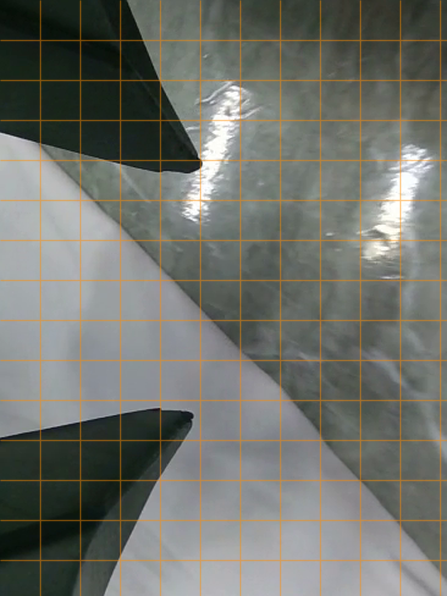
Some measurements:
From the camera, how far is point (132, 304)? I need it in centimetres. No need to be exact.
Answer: Around 24 centimeters
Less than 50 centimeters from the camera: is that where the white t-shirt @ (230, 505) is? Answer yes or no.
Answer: Yes
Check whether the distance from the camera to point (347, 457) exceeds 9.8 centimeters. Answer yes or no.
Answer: Yes
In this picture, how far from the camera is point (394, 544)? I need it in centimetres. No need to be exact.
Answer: Around 20 centimeters
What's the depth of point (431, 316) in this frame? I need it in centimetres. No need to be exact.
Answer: Around 20 centimeters
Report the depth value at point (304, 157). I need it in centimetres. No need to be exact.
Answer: Around 21 centimeters
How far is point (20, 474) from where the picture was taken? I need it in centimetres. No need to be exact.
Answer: Around 9 centimeters
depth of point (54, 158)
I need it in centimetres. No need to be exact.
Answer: Around 25 centimeters
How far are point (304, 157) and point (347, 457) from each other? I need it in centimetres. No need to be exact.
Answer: Around 13 centimeters
